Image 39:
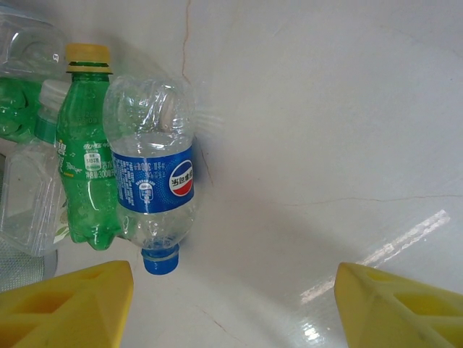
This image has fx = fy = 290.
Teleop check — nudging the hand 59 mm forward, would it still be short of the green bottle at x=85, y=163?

Yes

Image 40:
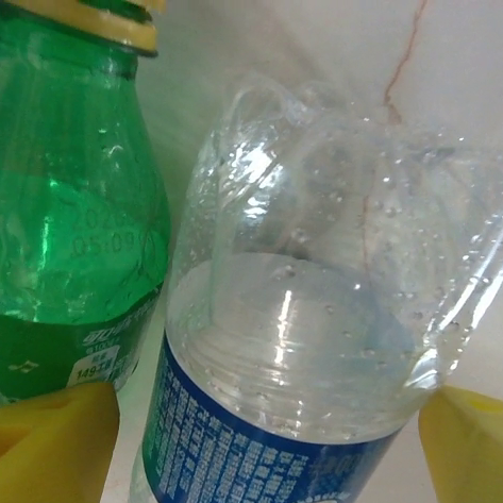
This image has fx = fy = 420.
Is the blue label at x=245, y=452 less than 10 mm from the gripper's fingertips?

No

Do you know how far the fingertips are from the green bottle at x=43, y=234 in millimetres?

59 mm

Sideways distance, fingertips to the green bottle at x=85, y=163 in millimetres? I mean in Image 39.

Left by 108 mm

